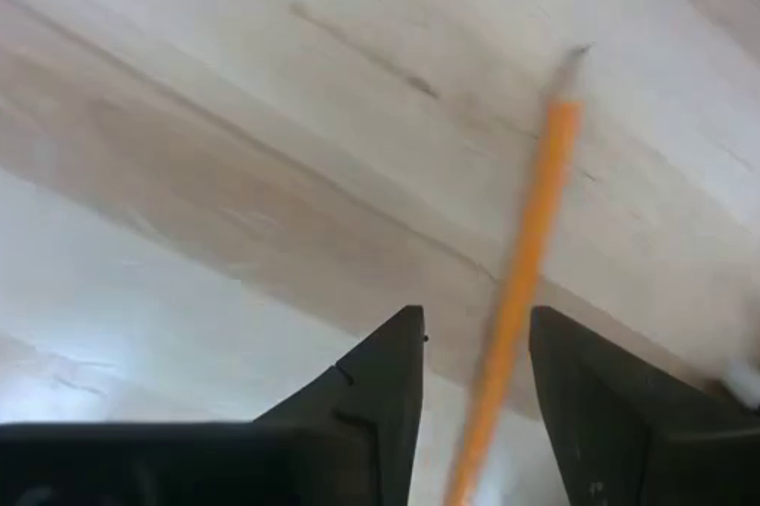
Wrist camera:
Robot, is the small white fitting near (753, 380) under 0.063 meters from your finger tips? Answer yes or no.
No
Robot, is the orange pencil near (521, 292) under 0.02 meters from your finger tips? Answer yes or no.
No
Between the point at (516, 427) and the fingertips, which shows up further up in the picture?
The fingertips
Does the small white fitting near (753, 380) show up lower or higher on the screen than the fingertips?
Lower
